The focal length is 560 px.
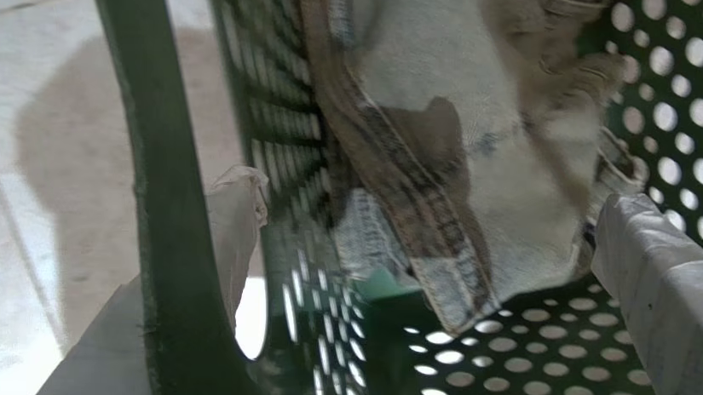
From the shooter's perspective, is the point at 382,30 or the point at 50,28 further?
the point at 50,28

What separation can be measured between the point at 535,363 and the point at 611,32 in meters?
0.203

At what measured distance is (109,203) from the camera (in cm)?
44.2

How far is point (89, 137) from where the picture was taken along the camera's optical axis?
1.426 feet

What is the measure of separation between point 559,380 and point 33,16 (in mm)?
436

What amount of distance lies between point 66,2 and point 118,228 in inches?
6.75

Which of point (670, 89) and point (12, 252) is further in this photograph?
point (12, 252)

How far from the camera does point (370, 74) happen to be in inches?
11.57

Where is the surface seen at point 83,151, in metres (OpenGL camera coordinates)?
(-0.204, 0.034, -0.436)

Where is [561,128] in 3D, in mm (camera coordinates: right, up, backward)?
(115, 38, -298)

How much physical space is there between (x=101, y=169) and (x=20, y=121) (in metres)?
0.066

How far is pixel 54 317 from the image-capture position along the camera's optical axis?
0.445 m

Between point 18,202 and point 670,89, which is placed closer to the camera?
point 670,89

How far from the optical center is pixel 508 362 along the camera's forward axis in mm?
299

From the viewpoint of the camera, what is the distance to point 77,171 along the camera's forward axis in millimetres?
437

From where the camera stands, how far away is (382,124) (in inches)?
11.56

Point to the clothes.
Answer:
[483, 68]

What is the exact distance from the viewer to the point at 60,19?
0.427m
